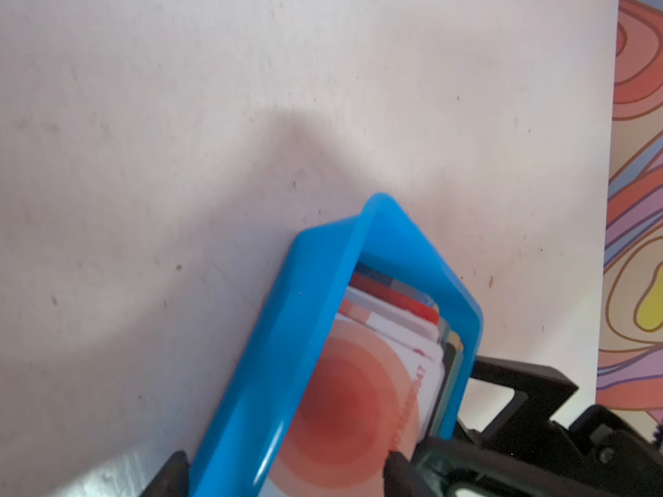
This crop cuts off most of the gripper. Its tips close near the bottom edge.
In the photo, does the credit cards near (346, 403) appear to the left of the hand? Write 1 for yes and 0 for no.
0
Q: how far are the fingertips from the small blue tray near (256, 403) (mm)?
approximately 20 mm
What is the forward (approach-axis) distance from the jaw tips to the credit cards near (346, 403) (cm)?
approximately 1.3 cm
